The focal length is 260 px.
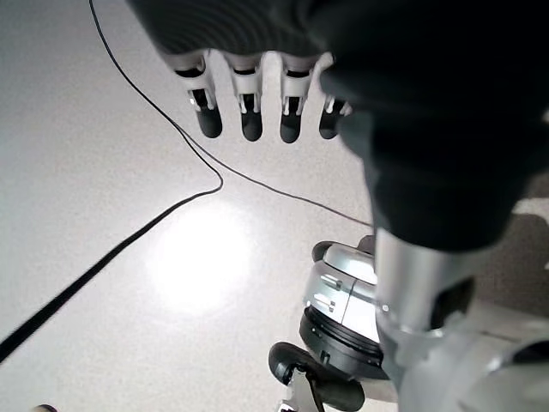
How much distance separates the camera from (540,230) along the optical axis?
1.708ft

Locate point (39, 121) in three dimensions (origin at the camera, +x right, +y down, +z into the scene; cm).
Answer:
(-62.4, -27.8, 72.1)

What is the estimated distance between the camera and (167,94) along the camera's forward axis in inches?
27.43

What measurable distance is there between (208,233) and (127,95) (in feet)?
1.428

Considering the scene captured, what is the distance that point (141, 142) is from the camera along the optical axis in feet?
2.228

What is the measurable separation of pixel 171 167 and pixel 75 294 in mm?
381

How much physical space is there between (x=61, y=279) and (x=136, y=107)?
18.38 inches

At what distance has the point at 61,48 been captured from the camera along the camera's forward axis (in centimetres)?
75.5

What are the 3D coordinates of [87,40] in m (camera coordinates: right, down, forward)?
(-0.511, -0.514, 0.750)

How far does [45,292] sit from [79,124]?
1.428 feet

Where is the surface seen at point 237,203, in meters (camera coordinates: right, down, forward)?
(-0.080, -0.051, 0.629)

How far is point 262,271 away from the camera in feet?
1.948

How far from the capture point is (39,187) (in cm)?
68.8

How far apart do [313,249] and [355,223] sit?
0.111 metres

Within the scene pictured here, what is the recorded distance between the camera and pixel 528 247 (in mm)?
521

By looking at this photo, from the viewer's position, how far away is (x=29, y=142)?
0.714 m

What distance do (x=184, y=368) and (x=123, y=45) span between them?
0.851 meters

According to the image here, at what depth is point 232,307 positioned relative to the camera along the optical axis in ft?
1.934
